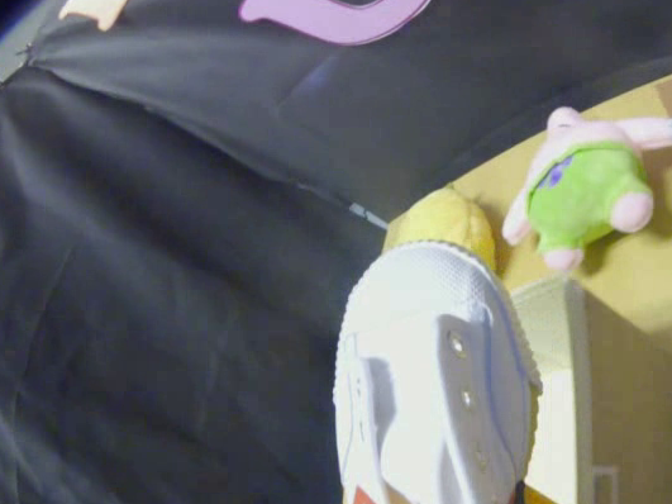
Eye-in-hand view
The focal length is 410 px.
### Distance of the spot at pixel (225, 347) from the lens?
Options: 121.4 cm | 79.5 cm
79.5 cm

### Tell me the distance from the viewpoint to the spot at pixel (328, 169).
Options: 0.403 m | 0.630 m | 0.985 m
0.985 m

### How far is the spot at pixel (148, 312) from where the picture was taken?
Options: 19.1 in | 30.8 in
30.8 in

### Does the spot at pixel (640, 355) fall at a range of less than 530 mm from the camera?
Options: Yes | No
Yes

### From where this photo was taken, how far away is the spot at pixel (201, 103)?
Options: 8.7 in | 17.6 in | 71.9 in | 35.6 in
35.6 in

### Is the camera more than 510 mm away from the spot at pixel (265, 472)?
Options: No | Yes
Yes

